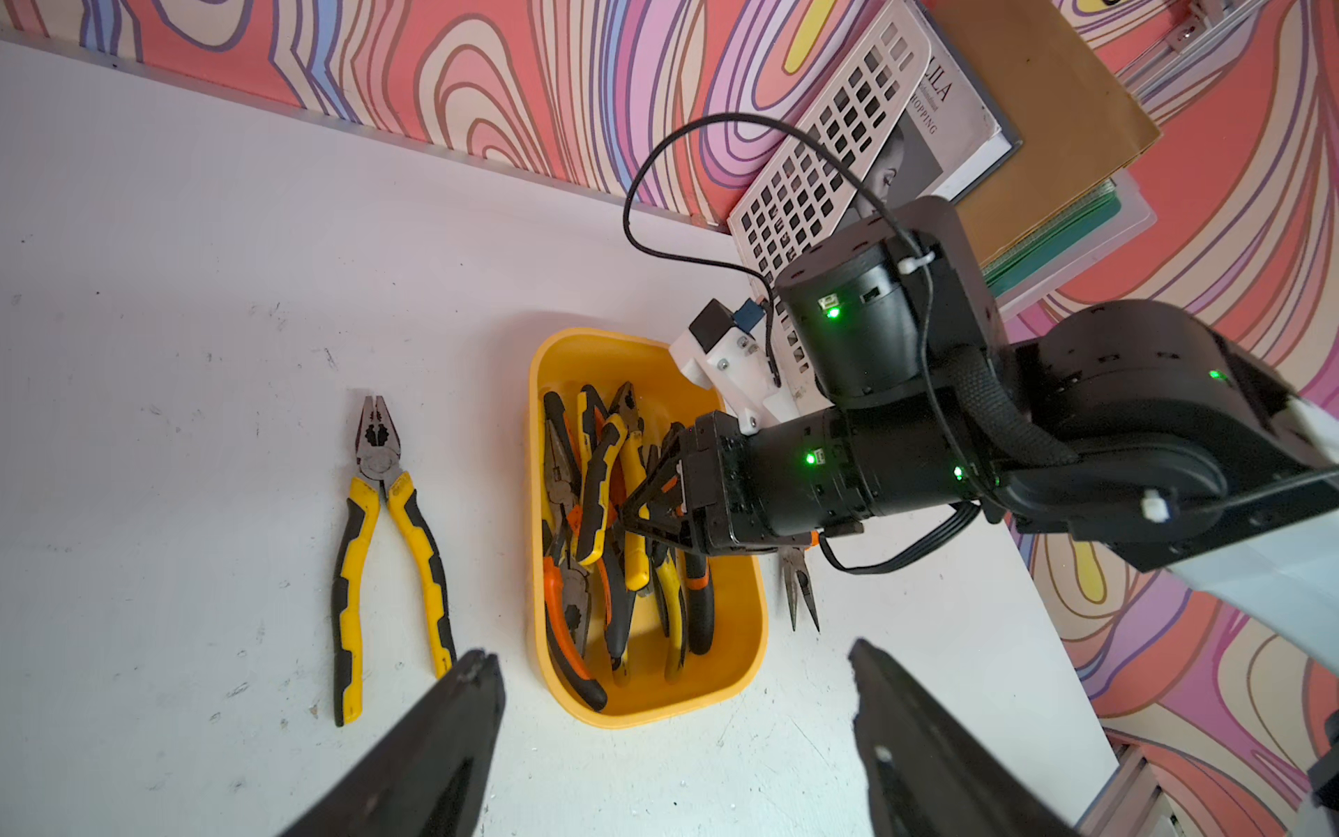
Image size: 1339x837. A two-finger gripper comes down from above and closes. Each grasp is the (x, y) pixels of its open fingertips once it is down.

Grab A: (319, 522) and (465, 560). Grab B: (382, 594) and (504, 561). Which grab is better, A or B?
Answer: A

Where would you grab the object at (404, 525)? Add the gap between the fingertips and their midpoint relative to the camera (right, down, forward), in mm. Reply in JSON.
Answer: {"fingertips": [[313, 552], [451, 530]], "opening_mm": 72, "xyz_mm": [-174, 74, 286]}

